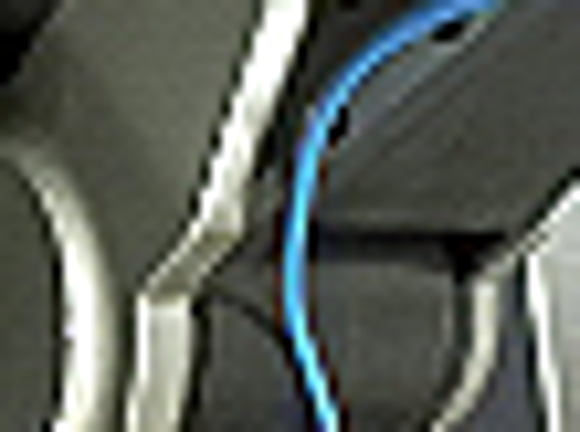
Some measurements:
Estimate the camera's range to point (110, 300). (Unit: inches) No need to be exact. Return JSON.
Answer:
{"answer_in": 8}
How much distance lies between point (437, 310) and point (110, 300), point to point, in inches? No need to be exact. Return JSON.
Answer:
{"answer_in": 5}
For this photo, is point (47, 47) or point (437, 310) closer to the camera? Return JSON.
Answer:
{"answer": "point (47, 47)"}
In this picture, how far from the camera is point (100, 68), in inches? No need to be exact. Return JSON.
Answer:
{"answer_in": 9}
